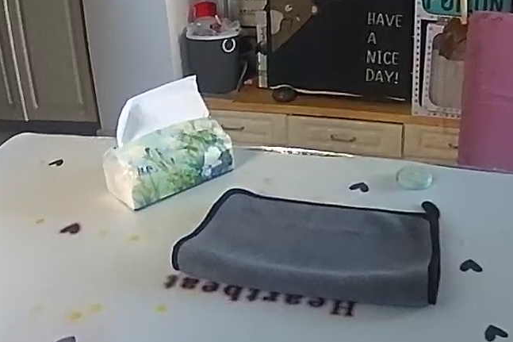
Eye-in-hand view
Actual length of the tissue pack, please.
190 mm end to end.
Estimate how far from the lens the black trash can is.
Around 2472 mm.
